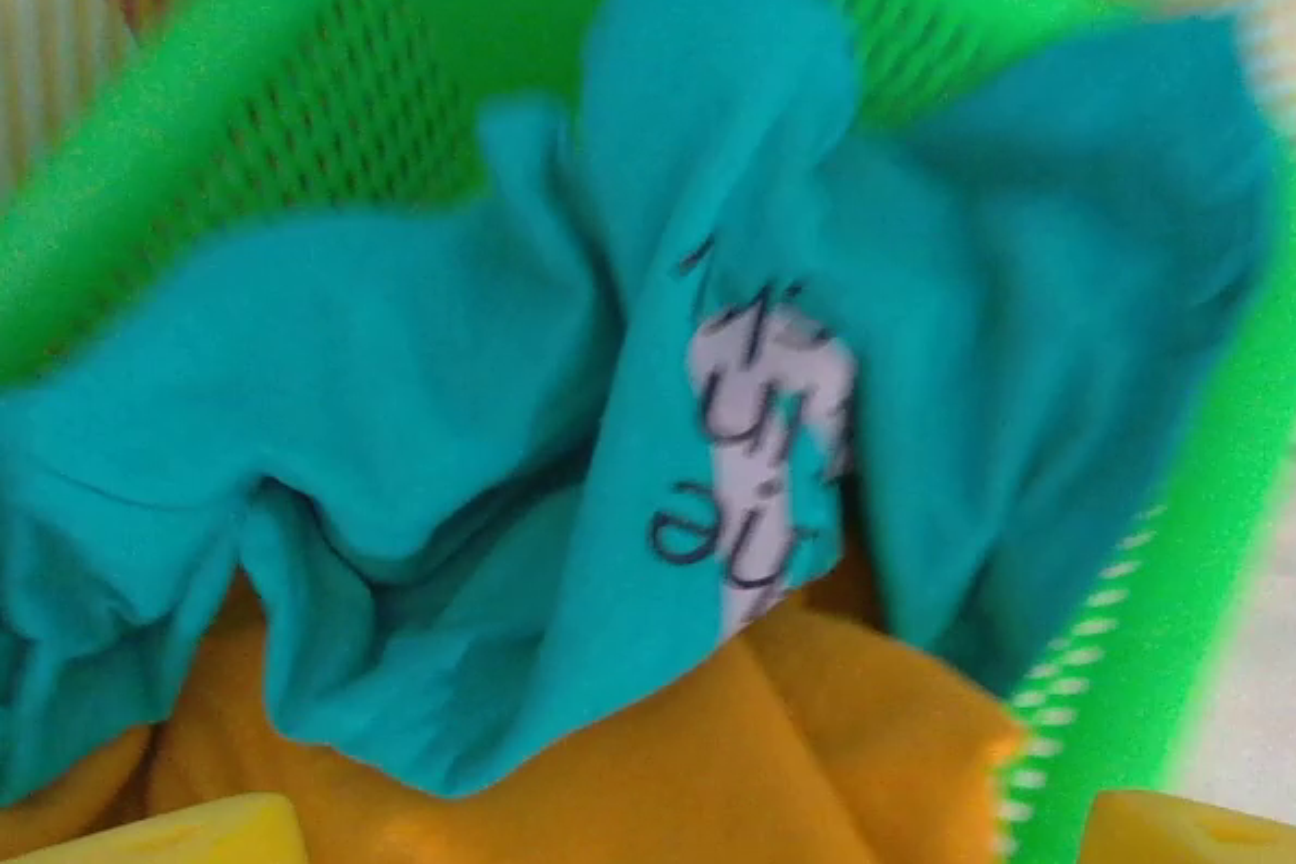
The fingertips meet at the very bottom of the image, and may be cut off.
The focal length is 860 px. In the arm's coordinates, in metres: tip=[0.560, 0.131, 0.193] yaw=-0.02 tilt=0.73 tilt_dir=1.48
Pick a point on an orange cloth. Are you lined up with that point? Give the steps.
Orange cloth: at (654, 860)
Spot straight below the gripper: (666, 806)
Offset right in the image ~ -0.002 m
Offset up in the image ~ -0.010 m
Image right, in the arm's axes = (cos(yaw), sin(yaw)) = (cos(-0.02), sin(-0.02)) = (1.000, -0.020)
Image up, in the arm's axes = (-sin(yaw), cos(yaw)) = (0.020, 1.000)
Move = offset right * image right + offset up * image up = -0.002 * (1.000, -0.020) + (-0.010) * (0.020, 1.000) = (-0.002, -0.010) m
Goal = tip + move = (0.560, 0.131) + (-0.002, -0.010) = (0.558, 0.121) m
Distance to move = sqrt((-0.002)**2 + (-0.010)**2) = 0.010 m
Lined up (within 0.02 m)? 0.010 < 0.02, so yes
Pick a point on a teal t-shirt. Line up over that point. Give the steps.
Teal t-shirt: at (545, 425)
Spot straight below the gripper: (666, 806)
Offset right in the image ~ -0.022 m
Offset up in the image ~ 0.067 m
Image right, in the arm's axes = (cos(yaw), sin(yaw)) = (cos(-0.02), sin(-0.02)) = (1.000, -0.020)
Image up, in the arm's axes = (-sin(yaw), cos(yaw)) = (0.020, 1.000)
Move = offset right * image right + offset up * image up = -0.022 * (1.000, -0.020) + 0.067 * (0.020, 1.000) = (-0.021, 0.067) m
Goal = tip + move = (0.560, 0.131) + (-0.021, 0.067) = (0.539, 0.198) m
Distance to move = sqrt((-0.021)**2 + 0.067**2) = 0.070 m
Lined up before moving (within 0.02 m)? 0.070 >= 0.02, so no
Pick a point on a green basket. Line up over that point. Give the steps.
Green basket: at (131, 186)
Spot straight below the gripper: (666, 806)
Offset right in the image ~ -0.118 m
Offset up in the image ~ 0.129 m
Image right, in the arm's axes = (cos(yaw), sin(yaw)) = (cos(-0.02), sin(-0.02)) = (1.000, -0.020)
Image up, in the arm's axes = (-sin(yaw), cos(yaw)) = (0.020, 1.000)
Move = offset right * image right + offset up * image up = -0.118 * (1.000, -0.020) + 0.129 * (0.020, 1.000) = (-0.115, 0.131) m
Goal = tip + move = (0.560, 0.131) + (-0.115, 0.131) = (0.445, 0.262) m
Distance to move = sqrt((-0.115)**2 + 0.131**2) = 0.174 m
Lined up before moving (within 0.02 m)? 0.174 >= 0.02, so no
